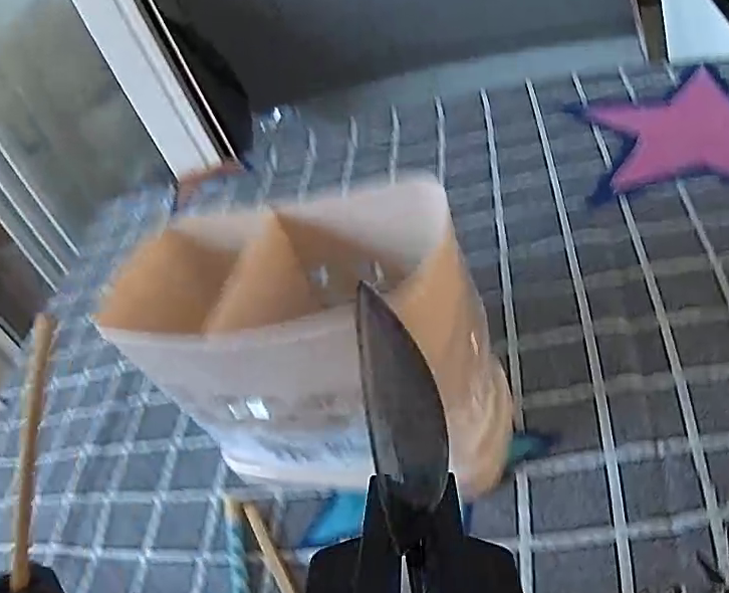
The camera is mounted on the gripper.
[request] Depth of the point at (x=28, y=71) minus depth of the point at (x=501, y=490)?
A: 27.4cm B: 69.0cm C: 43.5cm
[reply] C
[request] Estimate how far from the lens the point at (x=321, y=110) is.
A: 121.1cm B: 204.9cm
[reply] B
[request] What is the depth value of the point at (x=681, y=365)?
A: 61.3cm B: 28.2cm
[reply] B
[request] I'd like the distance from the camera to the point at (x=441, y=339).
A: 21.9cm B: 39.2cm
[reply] A
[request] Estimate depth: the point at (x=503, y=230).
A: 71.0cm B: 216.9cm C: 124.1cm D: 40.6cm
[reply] D
